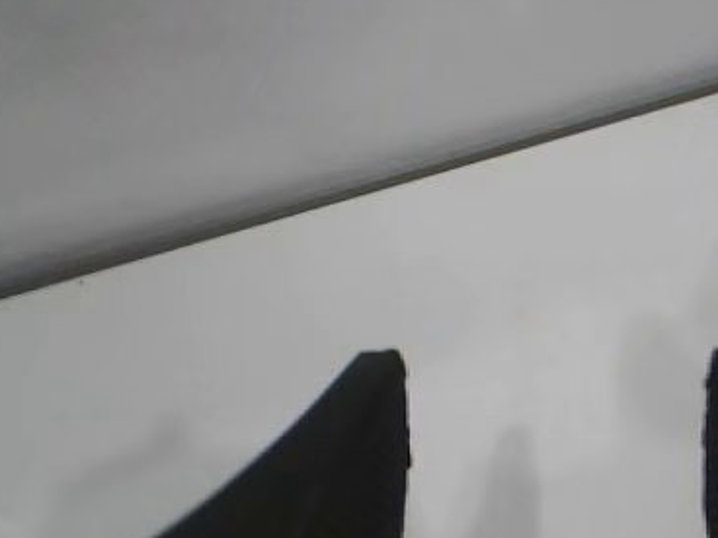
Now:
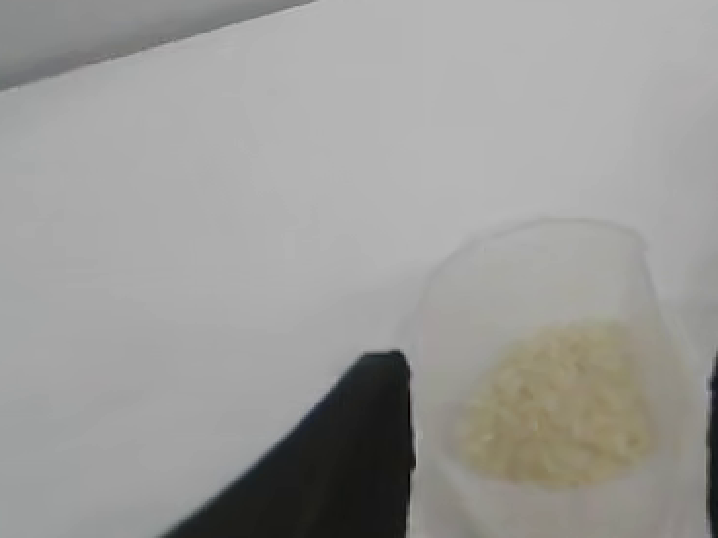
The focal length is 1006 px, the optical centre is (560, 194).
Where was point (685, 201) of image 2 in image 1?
out of view
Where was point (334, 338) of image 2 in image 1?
out of view
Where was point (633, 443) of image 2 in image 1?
out of view
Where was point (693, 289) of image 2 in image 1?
out of view
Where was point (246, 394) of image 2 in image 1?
out of view
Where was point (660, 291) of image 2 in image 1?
out of view
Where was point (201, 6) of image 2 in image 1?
out of view
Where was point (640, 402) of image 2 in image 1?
out of view
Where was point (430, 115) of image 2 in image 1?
out of view
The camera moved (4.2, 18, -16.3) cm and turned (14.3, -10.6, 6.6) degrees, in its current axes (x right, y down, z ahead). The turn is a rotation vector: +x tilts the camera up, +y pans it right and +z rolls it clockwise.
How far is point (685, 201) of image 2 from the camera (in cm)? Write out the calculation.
In image 1: out of view, so can't triangulate
Depth by eye ≈ 34.8 cm
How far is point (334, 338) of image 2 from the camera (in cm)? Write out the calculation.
In image 1: out of view, so can't triangulate
Depth by eye ≈ 32.3 cm
